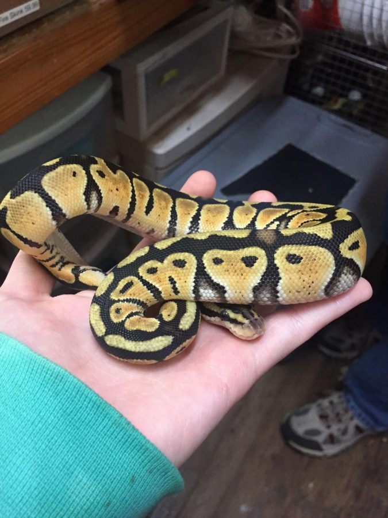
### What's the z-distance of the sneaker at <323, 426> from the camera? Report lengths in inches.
The depth is 61.0 inches.

